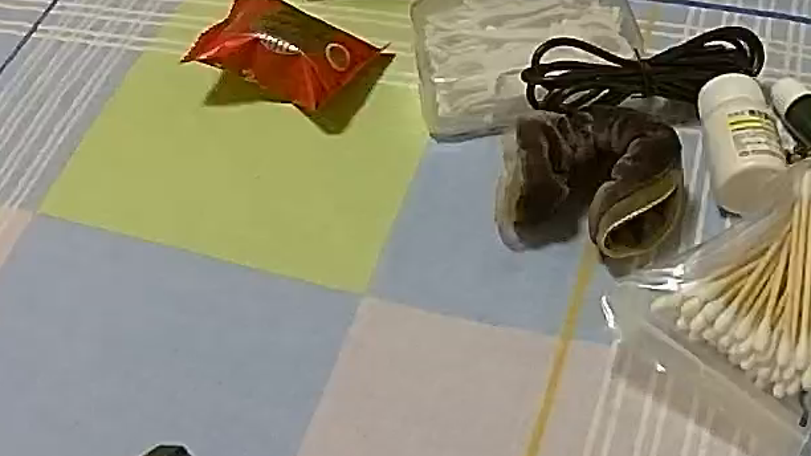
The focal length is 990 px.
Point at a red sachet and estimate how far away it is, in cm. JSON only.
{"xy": [298, 57], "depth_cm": 36.9}
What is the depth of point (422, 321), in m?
0.320
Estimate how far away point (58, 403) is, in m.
0.306
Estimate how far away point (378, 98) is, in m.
0.386
